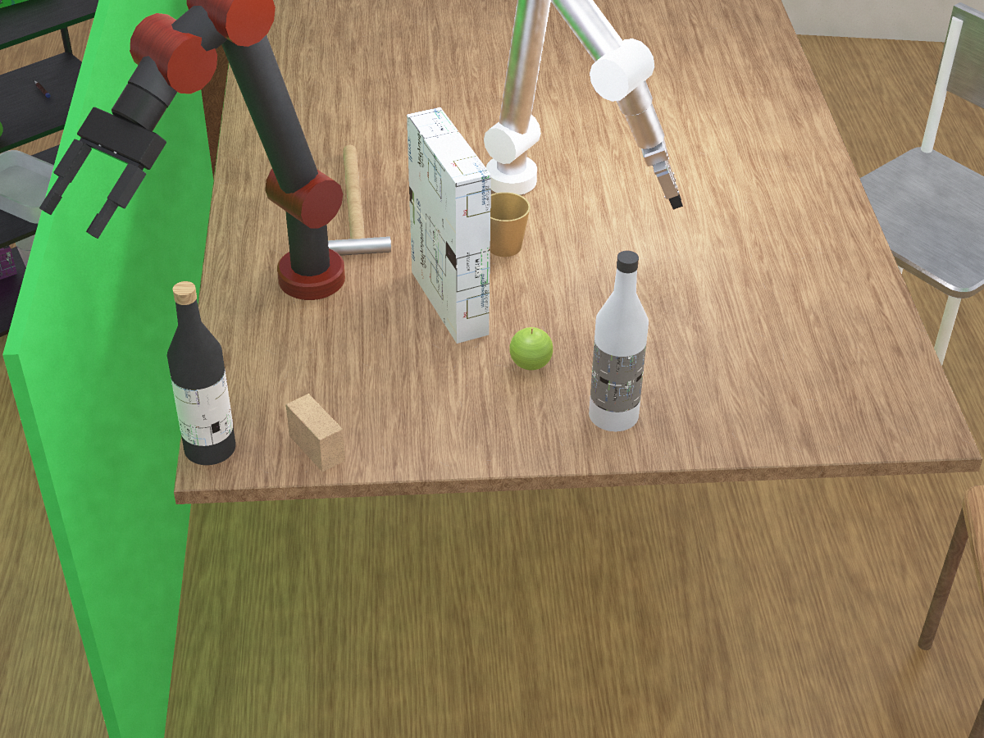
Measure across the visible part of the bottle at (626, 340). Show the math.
True span: about 7.4 cm
Opposite edges: (595, 338), (646, 342)
Apparent span = sqrt((646 - 595)^2 + (342 - 338)^2) = 51 px
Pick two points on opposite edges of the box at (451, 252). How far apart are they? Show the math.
True span: about 35.1 cm
Opposite edges: (447, 117), (454, 339)
Apparent span = sqrt((454 - 447)^2 + (339 - 117)^2) = 222 px
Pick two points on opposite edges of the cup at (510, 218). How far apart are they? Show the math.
True span: about 11.0 cm
Opposite edges: (510, 193), (510, 256)
Apparent span = 256 - 193 = 63 px
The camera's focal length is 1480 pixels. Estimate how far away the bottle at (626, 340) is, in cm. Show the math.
Depth = focal length * true span / apparent span = 1480 * 7.4 / 51 = 214.7 cm
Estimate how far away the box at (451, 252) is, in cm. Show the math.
Depth = focal length * true span / apparent span = 1480 * 35.1 / 222 = 234.0 cm
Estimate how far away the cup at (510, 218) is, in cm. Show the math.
Depth = focal length * true span / apparent span = 1480 * 11.0 / 63 = 258.4 cm
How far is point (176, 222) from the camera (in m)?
3.32
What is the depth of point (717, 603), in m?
3.19
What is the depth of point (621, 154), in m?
2.79
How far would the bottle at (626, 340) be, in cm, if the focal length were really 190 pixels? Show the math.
Depth = focal length * true span / apparent span = 190 * 7.4 / 51 = 27.6 cm
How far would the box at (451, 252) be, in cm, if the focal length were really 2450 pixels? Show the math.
Depth = focal length * true span / apparent span = 2450 * 35.1 / 222 = 387.4 cm
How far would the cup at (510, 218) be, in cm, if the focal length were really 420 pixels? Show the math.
Depth = focal length * true span / apparent span = 420 * 11.0 / 63 = 73.3 cm
